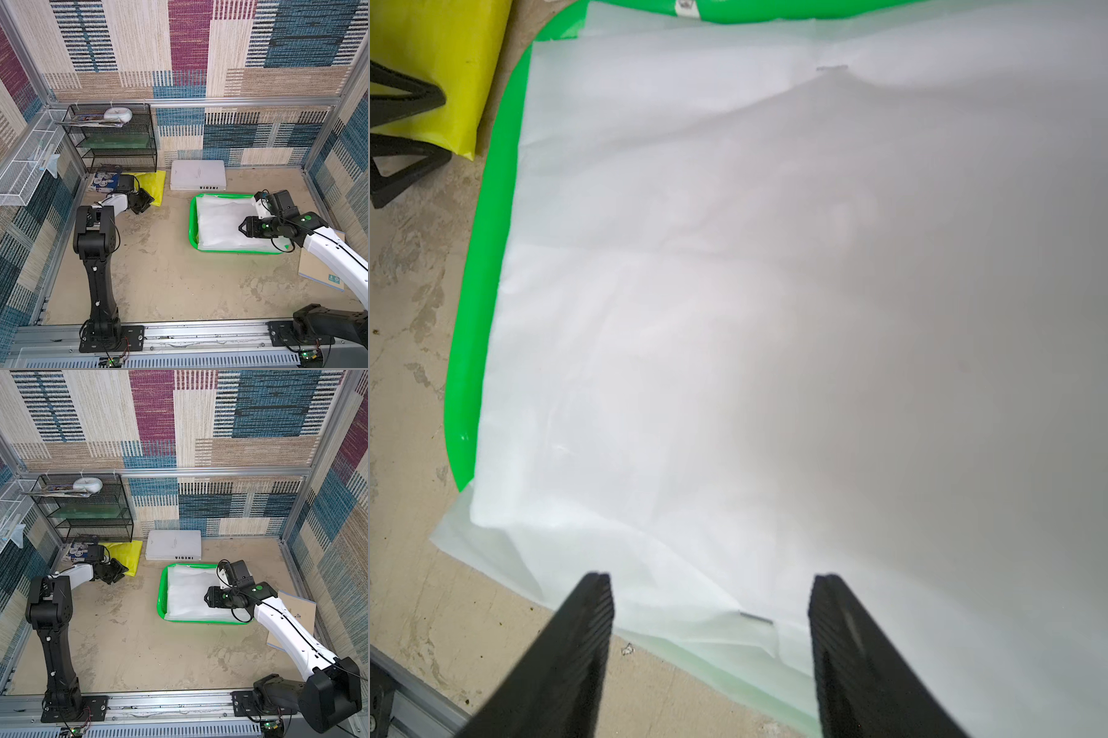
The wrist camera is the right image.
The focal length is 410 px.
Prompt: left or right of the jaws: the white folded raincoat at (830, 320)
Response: right

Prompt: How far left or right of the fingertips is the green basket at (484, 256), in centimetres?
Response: left: 12.1 cm

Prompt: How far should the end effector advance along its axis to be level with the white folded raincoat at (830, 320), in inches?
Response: about 2.6 in

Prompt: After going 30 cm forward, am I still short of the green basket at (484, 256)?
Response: no

